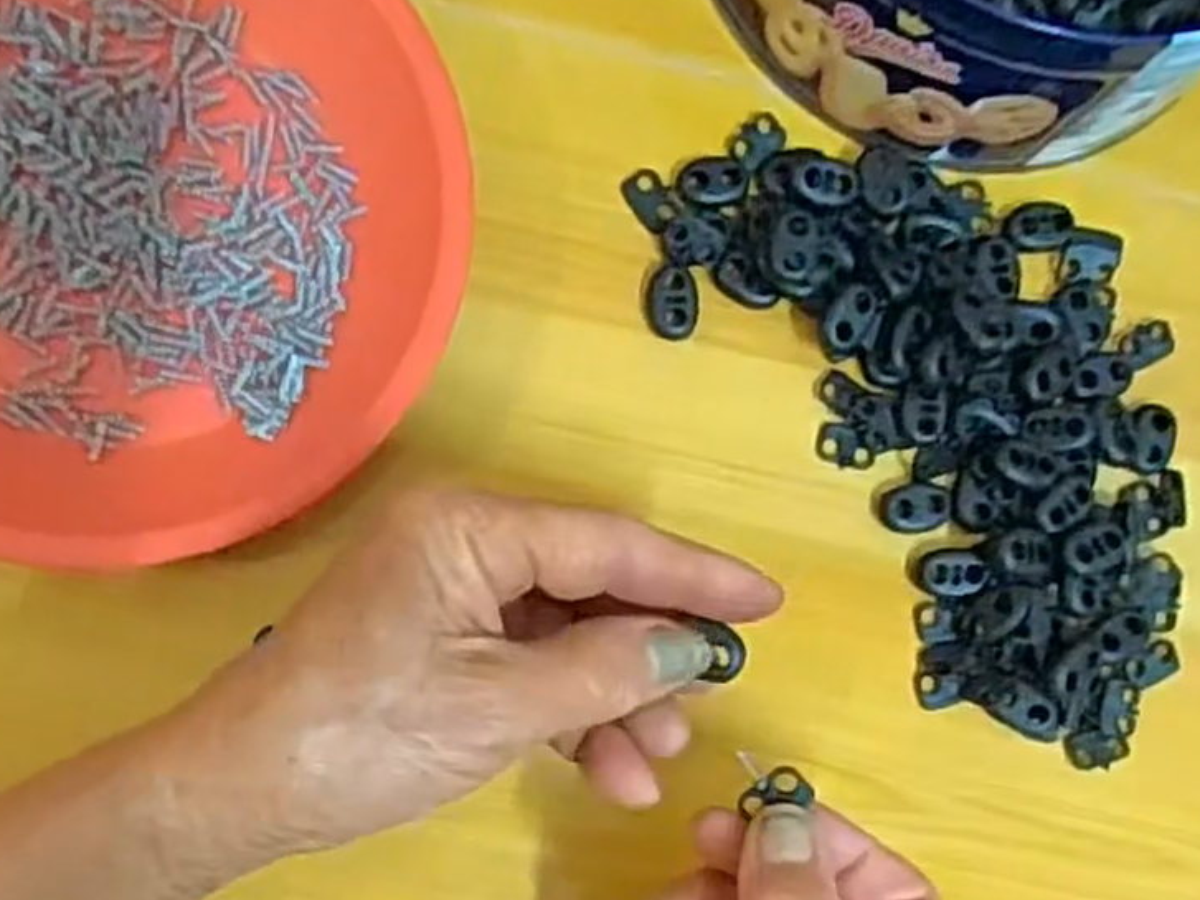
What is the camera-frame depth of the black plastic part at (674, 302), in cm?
35.5
